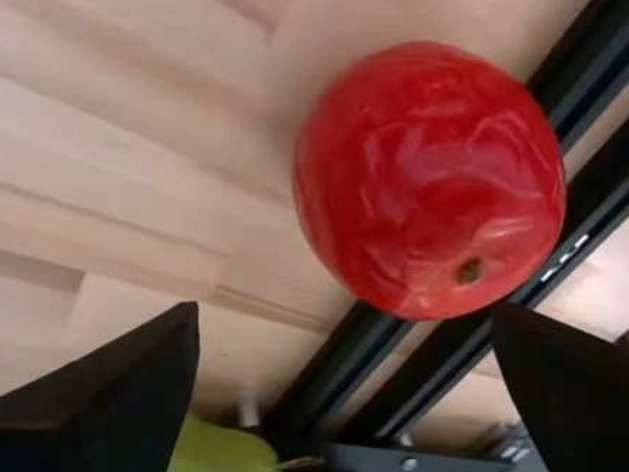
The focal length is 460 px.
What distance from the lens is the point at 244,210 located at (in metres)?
0.178

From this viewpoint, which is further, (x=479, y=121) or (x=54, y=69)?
(x=54, y=69)

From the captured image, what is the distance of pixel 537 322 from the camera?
0.092 meters

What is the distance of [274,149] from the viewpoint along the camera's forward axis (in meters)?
0.166

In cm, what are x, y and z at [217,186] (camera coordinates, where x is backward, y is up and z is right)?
(-16.9, 1.8, -3.6)

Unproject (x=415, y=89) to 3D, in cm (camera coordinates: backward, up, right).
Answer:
(-11.3, 3.6, 2.5)

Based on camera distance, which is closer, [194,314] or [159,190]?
[194,314]

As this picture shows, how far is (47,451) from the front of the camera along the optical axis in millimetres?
52

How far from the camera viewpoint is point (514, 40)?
163mm

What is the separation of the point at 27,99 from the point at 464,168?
0.127m

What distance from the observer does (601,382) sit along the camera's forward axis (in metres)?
0.073

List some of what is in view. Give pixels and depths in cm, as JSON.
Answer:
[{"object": "apple", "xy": [430, 178], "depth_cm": 11.1}]

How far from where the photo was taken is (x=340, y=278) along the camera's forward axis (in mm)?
135

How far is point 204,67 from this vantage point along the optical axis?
144 mm

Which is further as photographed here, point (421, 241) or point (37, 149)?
point (37, 149)

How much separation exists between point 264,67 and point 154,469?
118mm

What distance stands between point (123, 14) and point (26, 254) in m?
0.095

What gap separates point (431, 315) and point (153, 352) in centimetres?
8.1
